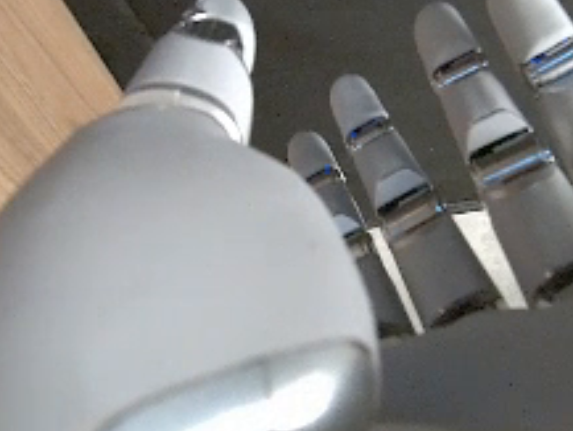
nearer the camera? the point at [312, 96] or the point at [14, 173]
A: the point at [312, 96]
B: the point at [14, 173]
B
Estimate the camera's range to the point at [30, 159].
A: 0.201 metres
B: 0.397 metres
B
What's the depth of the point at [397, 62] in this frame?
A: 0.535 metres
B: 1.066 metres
A
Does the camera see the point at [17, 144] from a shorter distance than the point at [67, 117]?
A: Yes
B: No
A
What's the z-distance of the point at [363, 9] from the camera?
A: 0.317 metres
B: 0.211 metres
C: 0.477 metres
C
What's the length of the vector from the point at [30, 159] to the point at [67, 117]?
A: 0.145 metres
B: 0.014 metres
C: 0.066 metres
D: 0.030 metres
C
